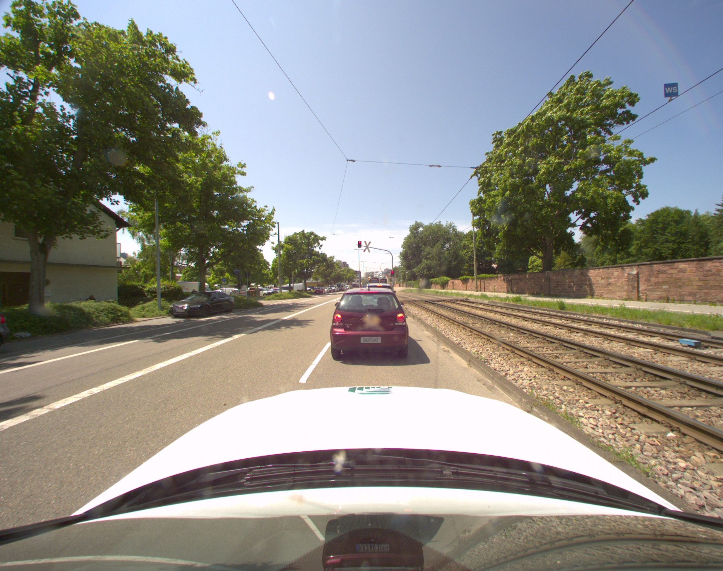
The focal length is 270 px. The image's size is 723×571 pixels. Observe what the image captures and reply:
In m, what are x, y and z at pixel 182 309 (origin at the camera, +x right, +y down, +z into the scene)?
(-10.24, 1.37, 15.04)

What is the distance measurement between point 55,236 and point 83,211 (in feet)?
5.03

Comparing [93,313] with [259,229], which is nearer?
[93,313]

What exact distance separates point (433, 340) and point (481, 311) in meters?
8.29

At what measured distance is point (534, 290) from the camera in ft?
79.6

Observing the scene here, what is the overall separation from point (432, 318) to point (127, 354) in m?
10.1

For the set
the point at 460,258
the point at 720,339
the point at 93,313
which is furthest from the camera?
the point at 460,258

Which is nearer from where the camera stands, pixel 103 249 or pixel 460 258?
pixel 103 249

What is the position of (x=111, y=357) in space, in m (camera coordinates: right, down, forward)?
(-5.76, 1.65, 6.11)

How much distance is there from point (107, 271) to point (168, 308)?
7.95m

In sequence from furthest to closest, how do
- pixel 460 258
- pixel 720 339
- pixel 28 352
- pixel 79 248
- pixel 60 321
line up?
pixel 460 258 → pixel 79 248 → pixel 60 321 → pixel 28 352 → pixel 720 339

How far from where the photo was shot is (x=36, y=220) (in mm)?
9801

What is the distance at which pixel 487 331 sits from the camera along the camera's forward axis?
8.67 m

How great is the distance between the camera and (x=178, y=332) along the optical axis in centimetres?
996

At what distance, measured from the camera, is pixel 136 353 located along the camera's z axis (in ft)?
21.0

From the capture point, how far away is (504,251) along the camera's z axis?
26803 mm

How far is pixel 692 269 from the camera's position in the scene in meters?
12.3

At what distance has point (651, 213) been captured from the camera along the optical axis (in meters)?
59.4

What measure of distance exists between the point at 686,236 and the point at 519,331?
74308 mm

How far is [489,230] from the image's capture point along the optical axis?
86.3 feet

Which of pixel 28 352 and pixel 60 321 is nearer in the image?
pixel 28 352

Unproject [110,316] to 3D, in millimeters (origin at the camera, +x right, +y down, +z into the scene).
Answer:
(-11885, 1493, 12534)

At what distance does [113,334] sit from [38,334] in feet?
7.15
